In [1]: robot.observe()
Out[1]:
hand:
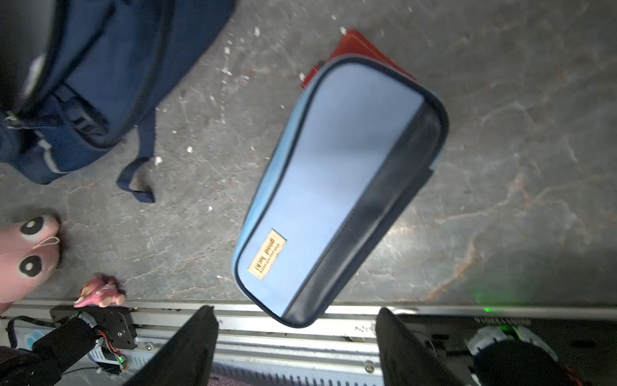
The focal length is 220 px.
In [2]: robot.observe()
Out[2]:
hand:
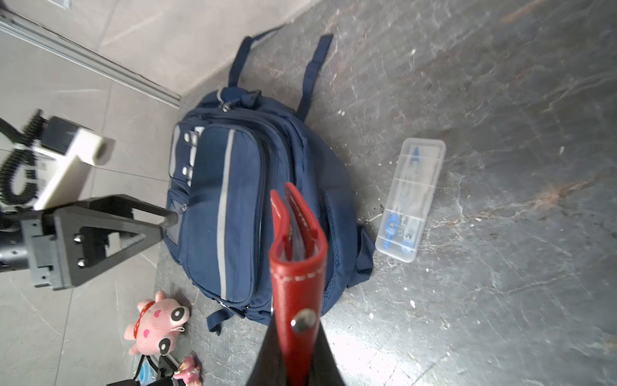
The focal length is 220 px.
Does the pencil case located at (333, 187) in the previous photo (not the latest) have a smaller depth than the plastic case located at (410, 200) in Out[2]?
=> yes
